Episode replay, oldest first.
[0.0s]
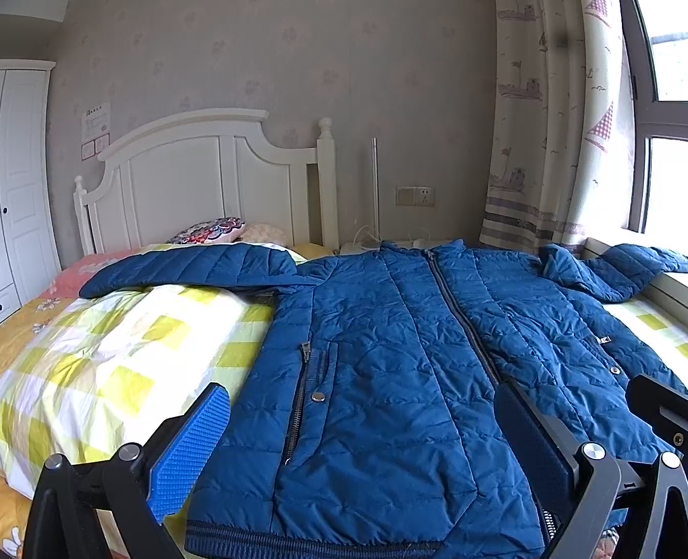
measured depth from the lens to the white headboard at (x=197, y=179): 52 inches.
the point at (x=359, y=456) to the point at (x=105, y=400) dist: 11 inches.
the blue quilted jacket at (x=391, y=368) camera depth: 13 inches.
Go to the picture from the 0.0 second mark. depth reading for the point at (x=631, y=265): 19 inches.
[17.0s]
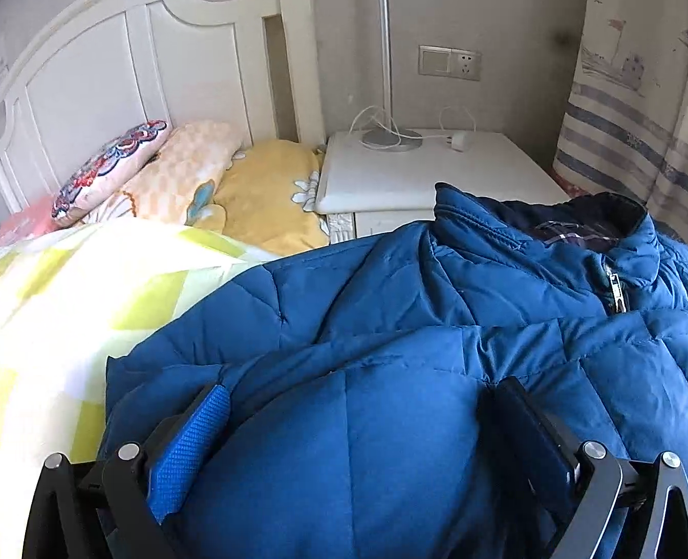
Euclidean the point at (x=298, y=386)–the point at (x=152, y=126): 32 inches.
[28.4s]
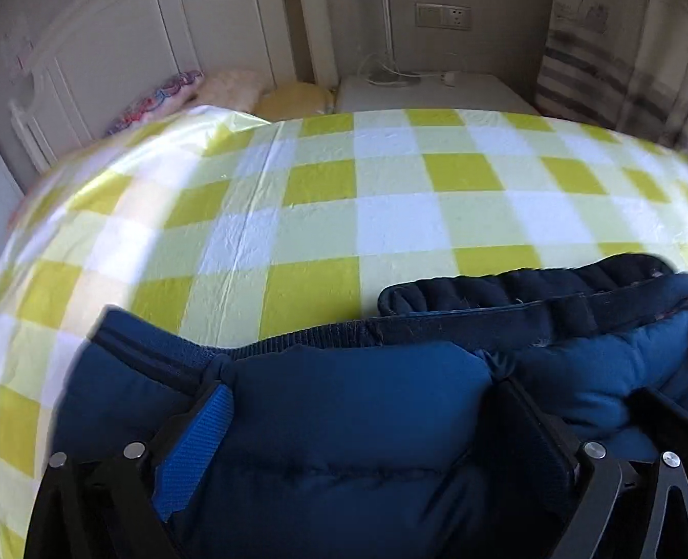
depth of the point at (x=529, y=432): 3 inches.
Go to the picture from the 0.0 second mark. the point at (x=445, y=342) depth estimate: 14 inches.
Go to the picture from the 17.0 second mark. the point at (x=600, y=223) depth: 8 inches.
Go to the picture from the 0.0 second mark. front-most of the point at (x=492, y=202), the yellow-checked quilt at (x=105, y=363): The yellow-checked quilt at (x=105, y=363).
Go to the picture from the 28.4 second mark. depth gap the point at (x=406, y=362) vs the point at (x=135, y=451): 2 inches.
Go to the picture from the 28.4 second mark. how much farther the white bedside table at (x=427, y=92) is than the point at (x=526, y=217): 20 inches.
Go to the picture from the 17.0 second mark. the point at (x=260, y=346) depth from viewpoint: 6 inches.
